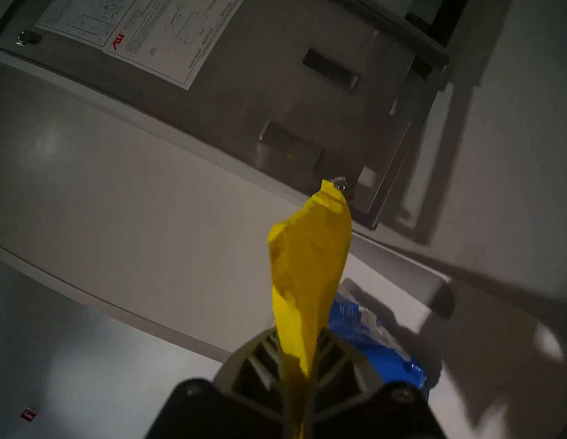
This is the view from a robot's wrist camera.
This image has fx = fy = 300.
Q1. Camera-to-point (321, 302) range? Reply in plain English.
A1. It's roughly 0.115 m from the lens.

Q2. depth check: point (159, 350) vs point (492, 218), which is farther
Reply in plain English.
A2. Point (159, 350) is farther.

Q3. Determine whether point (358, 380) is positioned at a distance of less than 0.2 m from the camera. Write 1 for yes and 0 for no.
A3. 1

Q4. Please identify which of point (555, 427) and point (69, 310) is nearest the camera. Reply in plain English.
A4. Pretty sure it's point (555, 427).

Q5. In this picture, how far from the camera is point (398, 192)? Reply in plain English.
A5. Around 0.489 m.

